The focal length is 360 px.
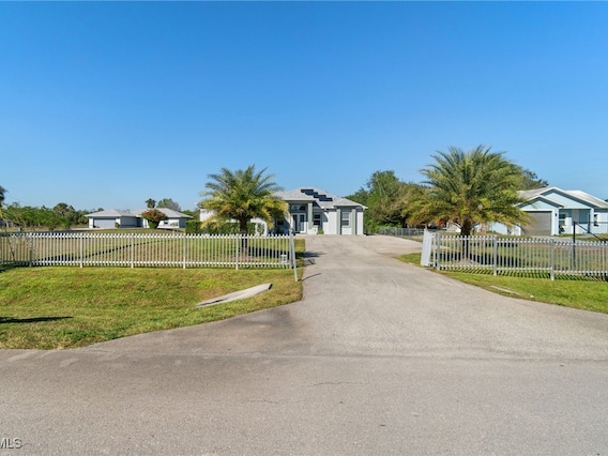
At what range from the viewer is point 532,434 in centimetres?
312

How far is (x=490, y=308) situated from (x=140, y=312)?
7.83m

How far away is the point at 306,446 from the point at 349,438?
1.25 ft

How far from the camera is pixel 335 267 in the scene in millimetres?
13548

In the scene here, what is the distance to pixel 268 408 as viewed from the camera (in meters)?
3.39

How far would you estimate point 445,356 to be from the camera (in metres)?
5.05

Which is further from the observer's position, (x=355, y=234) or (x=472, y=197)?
(x=355, y=234)

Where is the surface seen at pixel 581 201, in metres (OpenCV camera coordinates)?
(27.54, -2.59, 37.00)

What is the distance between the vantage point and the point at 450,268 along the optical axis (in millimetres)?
14059

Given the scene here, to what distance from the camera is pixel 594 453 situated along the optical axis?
2879 mm

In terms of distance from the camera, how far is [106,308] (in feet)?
30.7

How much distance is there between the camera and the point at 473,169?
15.3 m

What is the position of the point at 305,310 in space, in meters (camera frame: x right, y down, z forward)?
(0.03, 1.73, 7.51)

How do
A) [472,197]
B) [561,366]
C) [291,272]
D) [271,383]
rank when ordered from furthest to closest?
1. [472,197]
2. [291,272]
3. [561,366]
4. [271,383]

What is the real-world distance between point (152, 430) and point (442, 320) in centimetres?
547

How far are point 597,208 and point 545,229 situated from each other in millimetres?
6529

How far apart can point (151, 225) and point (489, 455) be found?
65.5 metres

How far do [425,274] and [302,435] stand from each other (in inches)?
396

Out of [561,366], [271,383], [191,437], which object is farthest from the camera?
[561,366]

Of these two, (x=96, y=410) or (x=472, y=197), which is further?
(x=472, y=197)

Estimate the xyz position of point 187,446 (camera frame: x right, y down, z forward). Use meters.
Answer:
(-0.90, 1.70, 2.77)

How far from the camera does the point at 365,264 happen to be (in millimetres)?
14183

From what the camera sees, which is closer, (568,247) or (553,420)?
(553,420)
